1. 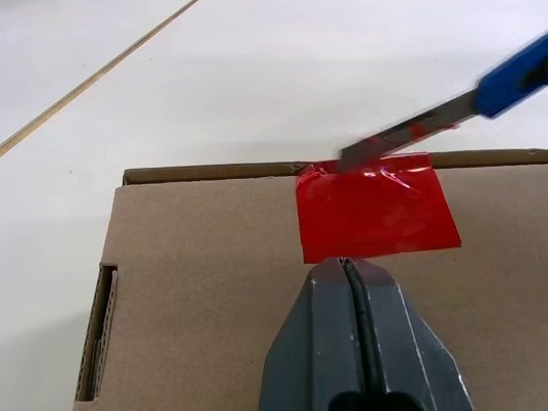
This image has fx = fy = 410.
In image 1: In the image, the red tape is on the right.
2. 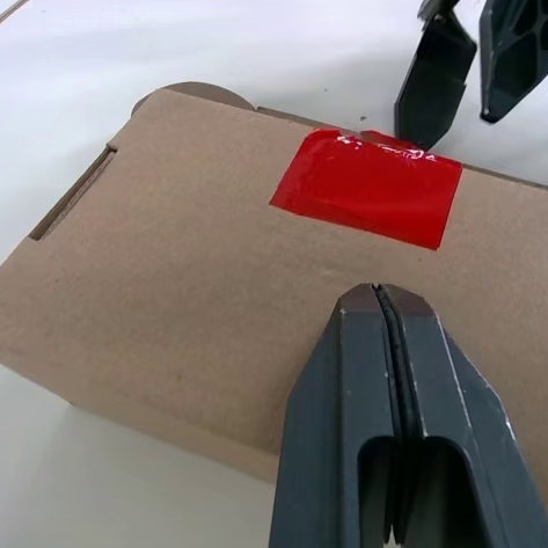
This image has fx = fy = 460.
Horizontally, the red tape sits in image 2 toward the right.
